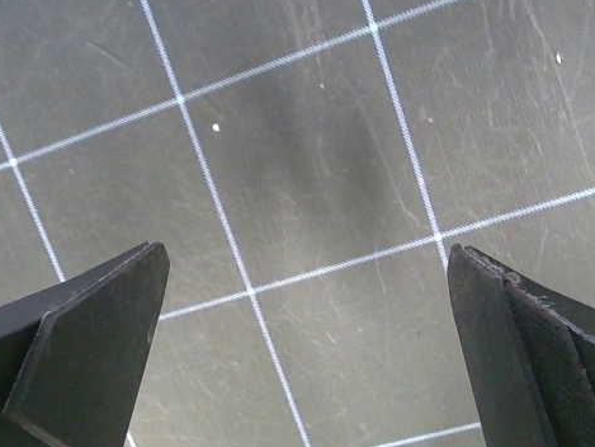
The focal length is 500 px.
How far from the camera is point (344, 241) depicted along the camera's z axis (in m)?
0.261

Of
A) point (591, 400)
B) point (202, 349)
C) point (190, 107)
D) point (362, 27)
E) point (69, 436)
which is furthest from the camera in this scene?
point (202, 349)

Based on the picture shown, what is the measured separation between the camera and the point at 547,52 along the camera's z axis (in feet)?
0.738

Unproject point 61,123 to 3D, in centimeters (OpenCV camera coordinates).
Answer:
(-12.7, -5.4, 26.9)

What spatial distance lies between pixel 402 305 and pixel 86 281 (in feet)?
0.614

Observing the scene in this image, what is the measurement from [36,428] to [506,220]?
0.727ft

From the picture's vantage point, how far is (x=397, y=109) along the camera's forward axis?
0.241 m

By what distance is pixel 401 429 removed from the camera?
0.924ft

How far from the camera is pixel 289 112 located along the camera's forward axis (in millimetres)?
249

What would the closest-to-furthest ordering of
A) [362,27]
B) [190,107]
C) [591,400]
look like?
[591,400]
[362,27]
[190,107]

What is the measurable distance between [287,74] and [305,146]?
1.46 inches

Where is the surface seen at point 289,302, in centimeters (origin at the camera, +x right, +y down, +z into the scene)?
(-0.4, 4.3, 27.3)

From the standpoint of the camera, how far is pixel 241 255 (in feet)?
0.889

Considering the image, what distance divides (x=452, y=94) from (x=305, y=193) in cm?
8.8

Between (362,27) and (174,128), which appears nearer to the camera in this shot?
(362,27)

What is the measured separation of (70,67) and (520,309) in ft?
0.826

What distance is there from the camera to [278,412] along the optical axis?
29.0 cm

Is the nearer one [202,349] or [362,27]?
[362,27]

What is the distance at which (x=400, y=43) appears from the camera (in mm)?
234

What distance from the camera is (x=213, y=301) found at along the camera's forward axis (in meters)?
0.280

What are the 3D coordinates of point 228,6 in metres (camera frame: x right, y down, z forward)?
(-0.034, -0.107, 0.242)

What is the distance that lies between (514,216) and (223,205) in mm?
149
